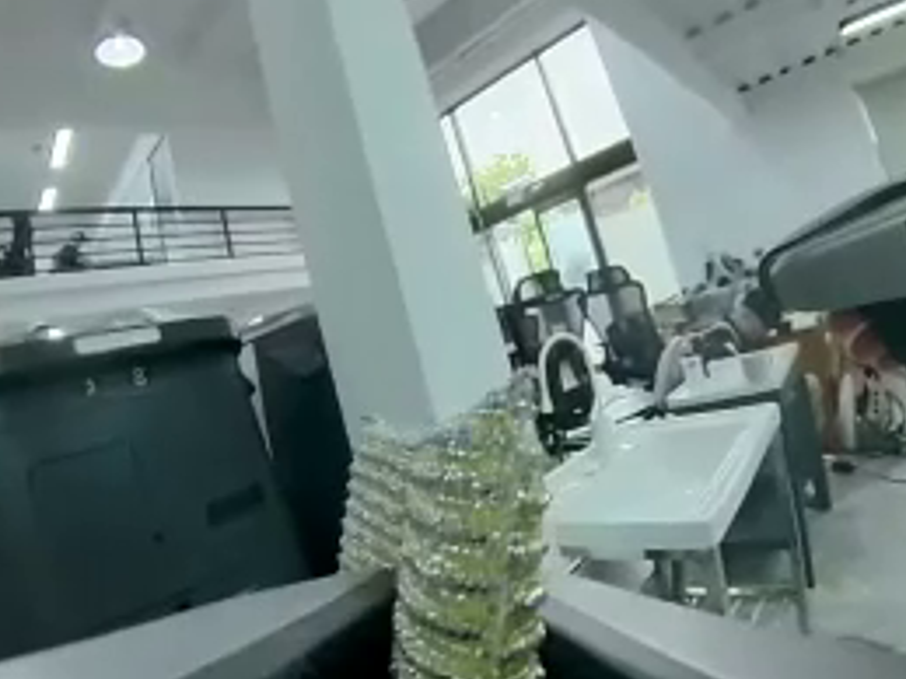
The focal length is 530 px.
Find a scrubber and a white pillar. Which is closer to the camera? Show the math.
Scrubber: pixel (466, 551), depth ≈ 8.0 cm
White pillar: pixel (358, 127), depth ≈ 83.5 cm
Comparison: 8.0 < 83.5
Closer: scrubber
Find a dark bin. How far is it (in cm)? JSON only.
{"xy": [113, 477], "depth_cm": 72.9}
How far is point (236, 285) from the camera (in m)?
5.75
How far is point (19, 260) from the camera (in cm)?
491.2
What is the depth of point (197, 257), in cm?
569.9
